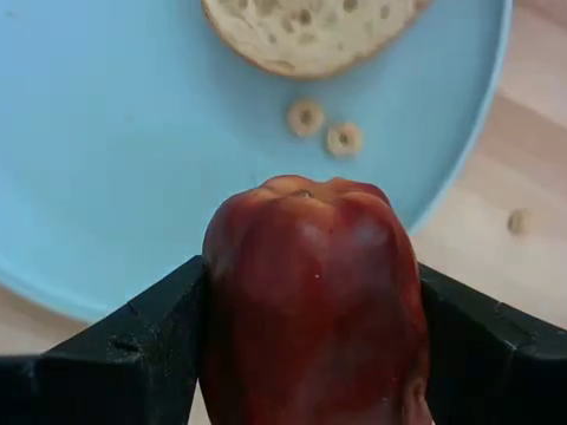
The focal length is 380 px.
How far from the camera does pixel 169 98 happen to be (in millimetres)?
174

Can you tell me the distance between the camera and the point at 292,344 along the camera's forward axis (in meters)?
0.075

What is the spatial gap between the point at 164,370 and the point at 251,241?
0.029 m

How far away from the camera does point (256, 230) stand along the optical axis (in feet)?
0.260

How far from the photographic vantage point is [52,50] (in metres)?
0.167

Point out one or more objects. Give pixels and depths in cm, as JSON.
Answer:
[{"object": "dark red fruit", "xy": [311, 308], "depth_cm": 7.5}, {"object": "plate", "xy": [76, 141], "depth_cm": 17.7}]

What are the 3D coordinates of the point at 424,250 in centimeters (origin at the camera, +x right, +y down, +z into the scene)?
(7.4, 2.0, 20.5)

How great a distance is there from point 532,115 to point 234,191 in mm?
149

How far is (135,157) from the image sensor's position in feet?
0.592

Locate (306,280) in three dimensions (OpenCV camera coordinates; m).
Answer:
(0.004, 0.013, 0.074)

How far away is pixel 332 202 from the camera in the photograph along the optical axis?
82 mm

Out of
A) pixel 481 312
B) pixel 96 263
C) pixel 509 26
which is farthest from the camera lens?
pixel 96 263

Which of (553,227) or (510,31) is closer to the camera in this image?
(510,31)

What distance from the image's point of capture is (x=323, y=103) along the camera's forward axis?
176mm

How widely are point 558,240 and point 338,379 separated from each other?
0.189 metres

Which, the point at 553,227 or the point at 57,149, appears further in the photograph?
the point at 553,227

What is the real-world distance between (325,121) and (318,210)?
10.8cm

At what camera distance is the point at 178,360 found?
3.05 inches
